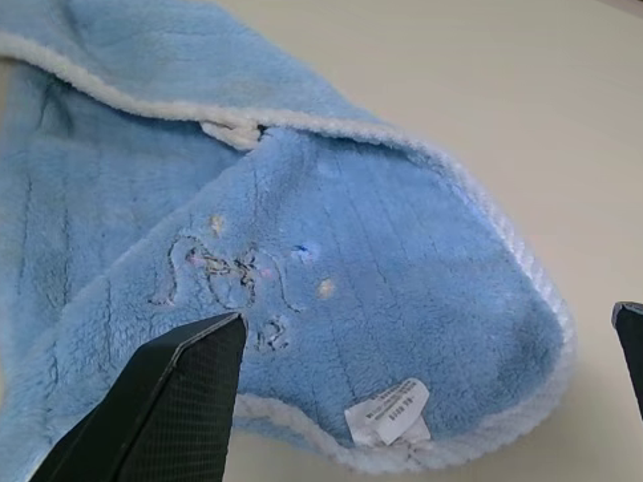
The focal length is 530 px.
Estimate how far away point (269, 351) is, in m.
0.160
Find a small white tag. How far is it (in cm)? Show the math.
Location: (384, 418)
Edge pixels: (346, 416), (421, 409)
Apparent span = sqrt((421 - 346)**2 + (416 - 409)**2) = 75 px
Real span ~ 2.2 cm
Distance from the camera = focal length * real span / apparent span = 530 * 2.2 / 75 = 15.5 cm
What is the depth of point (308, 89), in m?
0.241
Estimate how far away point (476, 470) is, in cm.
14.6
